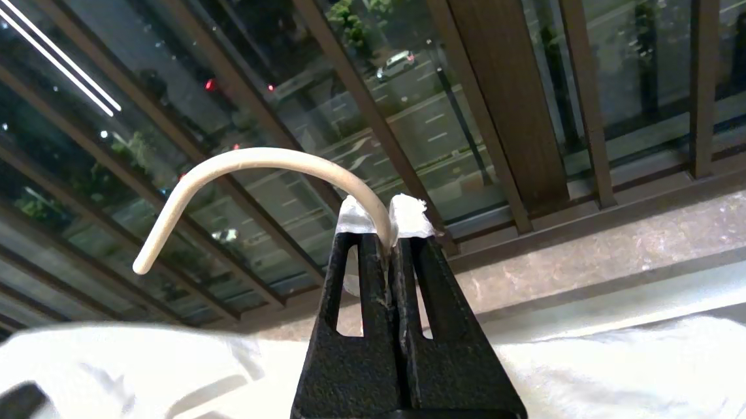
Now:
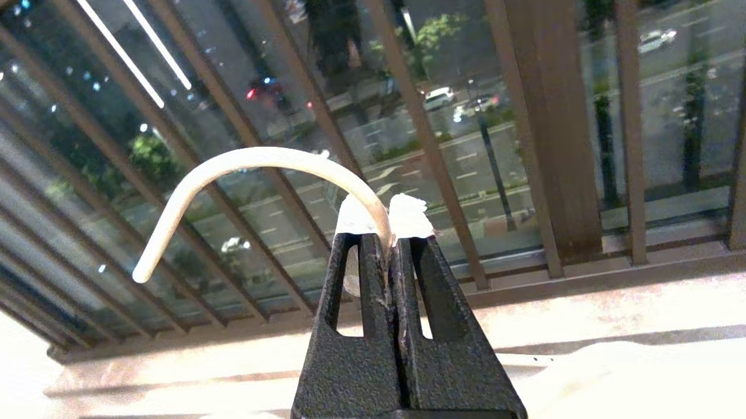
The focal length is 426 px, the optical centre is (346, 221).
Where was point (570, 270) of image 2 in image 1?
[539, 223]
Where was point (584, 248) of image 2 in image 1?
[550, 197]
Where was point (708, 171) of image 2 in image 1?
[666, 100]
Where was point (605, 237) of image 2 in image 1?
[571, 183]
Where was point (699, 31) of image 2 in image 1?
out of view
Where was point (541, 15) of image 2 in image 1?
out of view
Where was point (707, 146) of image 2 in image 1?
[661, 72]
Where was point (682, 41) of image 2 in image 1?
out of view
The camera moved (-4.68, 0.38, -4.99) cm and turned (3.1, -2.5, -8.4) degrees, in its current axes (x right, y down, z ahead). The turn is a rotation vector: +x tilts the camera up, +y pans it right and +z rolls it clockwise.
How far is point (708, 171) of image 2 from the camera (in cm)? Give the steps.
Same point in image 1: (666, 100)
Lens distortion: small
Without the rotation = (666, 100) rotated by (-3.1, 2.5, 8.4) degrees = (705, 171)
Shift in x = 705 - 708 = -3 px, too small to triangulate
Depth by eye ≈ 60.6 cm
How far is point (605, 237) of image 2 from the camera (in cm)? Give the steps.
Same point in image 1: (571, 183)
Lens distortion: small
Without the rotation = (571, 183) rotated by (-3.1, 2.5, 8.4) degrees = (597, 241)
Shift in x = 597 - 605 = -8 px, too small to triangulate
Depth by eye ≈ 70.0 cm
